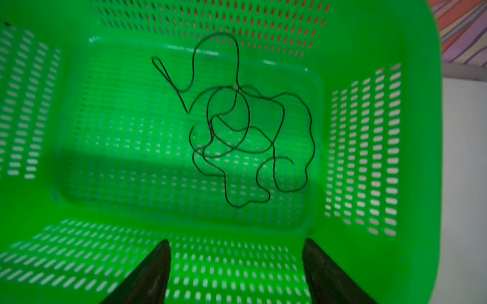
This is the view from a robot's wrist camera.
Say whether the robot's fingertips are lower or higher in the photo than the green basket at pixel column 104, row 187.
lower
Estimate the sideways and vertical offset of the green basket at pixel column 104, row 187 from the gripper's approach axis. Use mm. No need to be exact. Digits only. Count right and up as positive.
(-146, -35)
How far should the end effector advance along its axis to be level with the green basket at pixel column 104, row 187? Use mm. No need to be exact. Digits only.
97
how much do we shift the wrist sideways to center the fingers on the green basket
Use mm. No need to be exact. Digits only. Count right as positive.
-146
